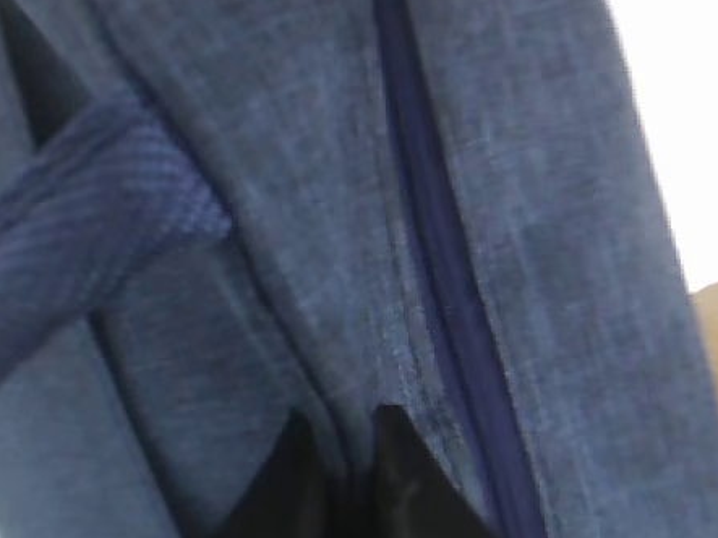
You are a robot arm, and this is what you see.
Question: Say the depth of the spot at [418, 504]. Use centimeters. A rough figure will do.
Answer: 9

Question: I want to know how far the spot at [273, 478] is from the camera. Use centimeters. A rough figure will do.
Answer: 10

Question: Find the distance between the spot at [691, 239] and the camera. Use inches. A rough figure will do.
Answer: 17

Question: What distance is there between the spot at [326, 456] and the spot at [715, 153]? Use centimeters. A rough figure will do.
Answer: 40

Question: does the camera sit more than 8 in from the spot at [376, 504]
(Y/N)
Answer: N.

